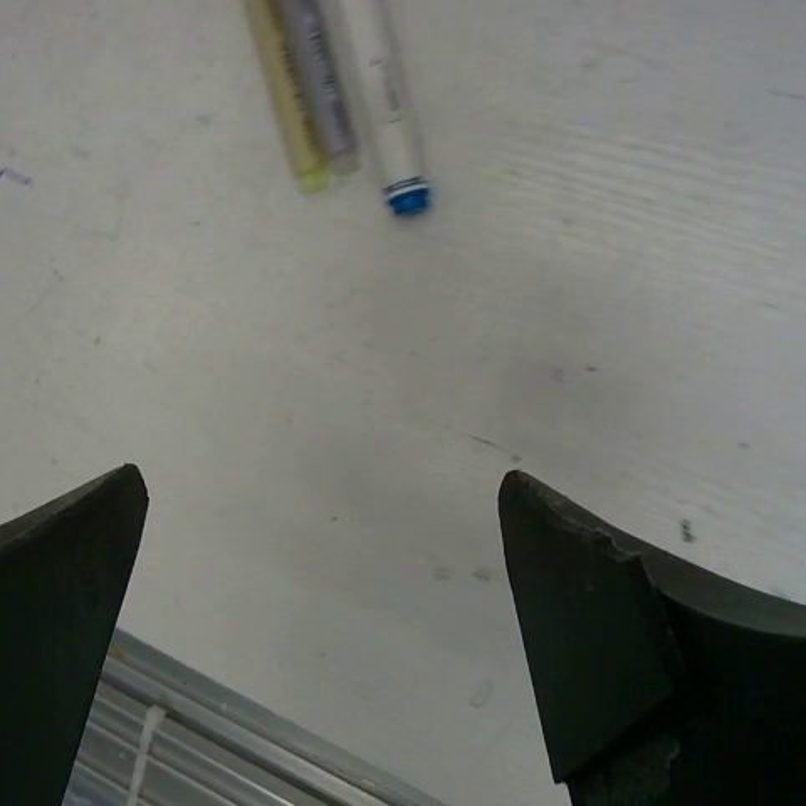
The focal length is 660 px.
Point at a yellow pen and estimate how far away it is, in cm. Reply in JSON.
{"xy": [308, 160], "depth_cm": 23.7}
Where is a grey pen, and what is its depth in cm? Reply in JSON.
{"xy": [308, 34], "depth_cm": 22.9}
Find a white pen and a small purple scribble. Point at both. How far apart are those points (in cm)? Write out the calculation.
White pen: pixel (402, 151), depth ≈ 23.2 cm
Small purple scribble: pixel (5, 172), depth ≈ 29.1 cm
Offset across the image ≈ 17.2 cm
Depth offset = 29.1 - 23.2 = 5.9 cm
Straight-line distance = √(offset across the image² + depth offset²) = √(17.2² + 5.9²) = 18.2 cm
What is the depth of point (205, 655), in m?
0.305
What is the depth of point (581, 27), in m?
0.206
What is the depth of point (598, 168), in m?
0.213
